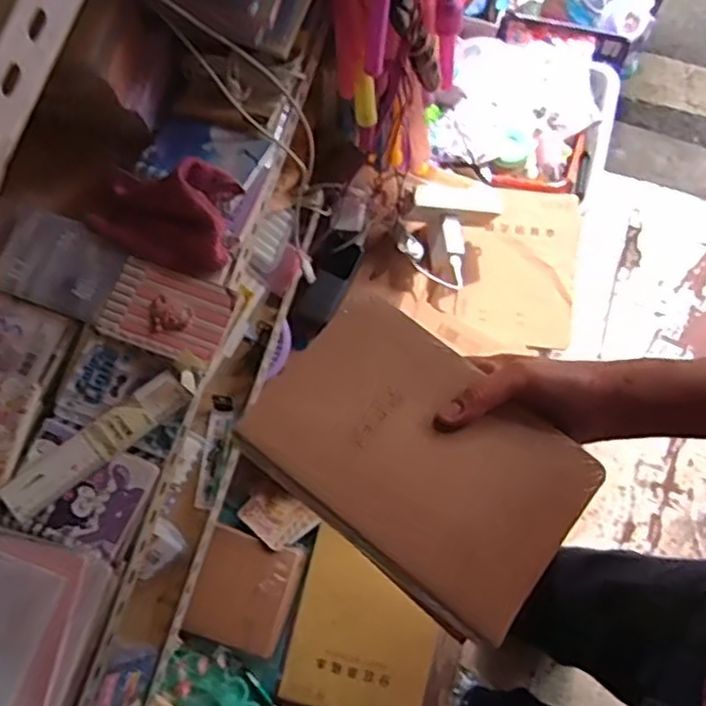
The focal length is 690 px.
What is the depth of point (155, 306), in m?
0.59
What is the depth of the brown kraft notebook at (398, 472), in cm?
44.7
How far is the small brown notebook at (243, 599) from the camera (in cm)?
93.2
